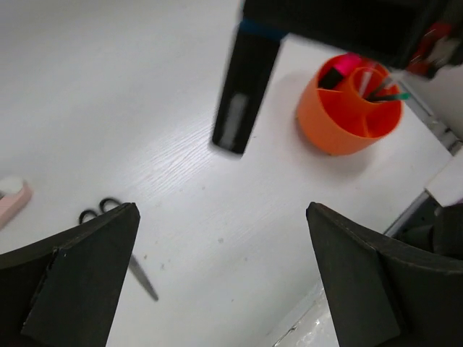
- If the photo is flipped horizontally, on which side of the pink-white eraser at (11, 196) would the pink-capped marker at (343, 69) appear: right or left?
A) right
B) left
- B
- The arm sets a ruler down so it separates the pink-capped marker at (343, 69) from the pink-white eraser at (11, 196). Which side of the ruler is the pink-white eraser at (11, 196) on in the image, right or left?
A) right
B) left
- B
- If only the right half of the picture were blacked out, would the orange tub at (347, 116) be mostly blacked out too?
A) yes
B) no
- A
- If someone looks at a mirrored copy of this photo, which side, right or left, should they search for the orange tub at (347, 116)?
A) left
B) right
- A
